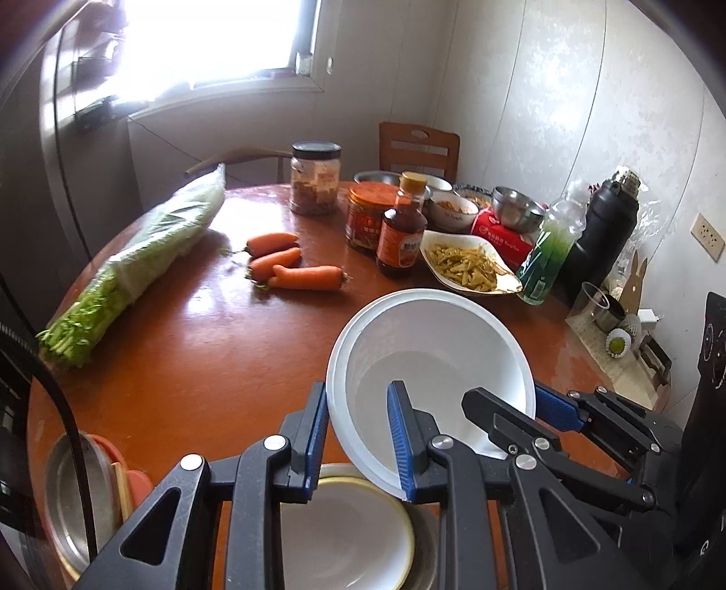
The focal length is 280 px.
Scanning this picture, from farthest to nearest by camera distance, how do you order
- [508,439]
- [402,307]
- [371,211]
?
[371,211] > [402,307] > [508,439]

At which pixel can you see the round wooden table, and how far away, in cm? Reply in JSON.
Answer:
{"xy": [191, 363], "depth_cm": 27.0}

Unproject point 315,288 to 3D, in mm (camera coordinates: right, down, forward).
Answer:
(-59, -37, 363)

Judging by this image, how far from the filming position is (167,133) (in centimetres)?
81.3

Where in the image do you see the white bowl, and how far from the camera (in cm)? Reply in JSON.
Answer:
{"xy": [436, 359], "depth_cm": 17.0}

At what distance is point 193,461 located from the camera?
6.5 cm

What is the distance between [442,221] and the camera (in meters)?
0.529

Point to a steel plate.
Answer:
(75, 495)

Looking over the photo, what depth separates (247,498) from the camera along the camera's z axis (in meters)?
0.055

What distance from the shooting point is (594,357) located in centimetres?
35.3

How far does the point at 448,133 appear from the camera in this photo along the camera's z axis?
1082 millimetres

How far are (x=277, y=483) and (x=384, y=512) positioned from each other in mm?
139

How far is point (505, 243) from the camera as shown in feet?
1.509

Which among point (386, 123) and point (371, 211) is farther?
point (386, 123)

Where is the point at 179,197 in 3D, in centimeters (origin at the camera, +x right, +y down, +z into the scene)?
(-32.2, -21.4, 38.7)

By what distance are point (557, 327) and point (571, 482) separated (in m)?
0.423

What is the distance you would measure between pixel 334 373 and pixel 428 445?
0.174 feet

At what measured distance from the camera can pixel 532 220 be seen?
0.416 m

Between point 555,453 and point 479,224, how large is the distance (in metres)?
0.488

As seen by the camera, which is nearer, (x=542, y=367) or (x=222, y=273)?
(x=542, y=367)
